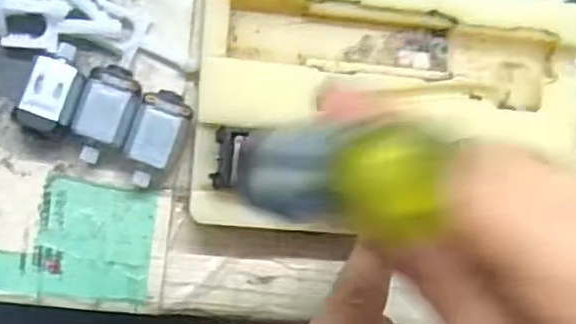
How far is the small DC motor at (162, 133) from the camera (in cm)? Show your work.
Opposite edges: (174, 91), (137, 187)
Physical size ≈ 3.6 cm
Size in pixels = √((174 − 137)² + (187 − 91)²) = 103 px
Focal length ≈ 690 px
Depth = focal length × physical size / size in pixels = 690 × 3.6 / 103 = 24.1 cm
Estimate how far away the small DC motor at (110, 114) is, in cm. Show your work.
Opposite edges: (123, 67), (86, 162)
Physical size ≈ 3.6 cm
Size in pixels = √((123 − 86)² + (162 − 67)²) = 102 px
Depth = focal length × physical size / size in pixels = 690 × 3.6 / 102 = 24.4 cm
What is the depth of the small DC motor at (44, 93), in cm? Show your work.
Opposite edges: (71, 44), (36, 131)
Physical size ≈ 3.2 cm
Size in pixels = √((71 − 36)² + (131 − 44)²) = 94 px
Depth = focal length × physical size / size in pixels = 690 × 3.2 / 94 = 23.5 cm
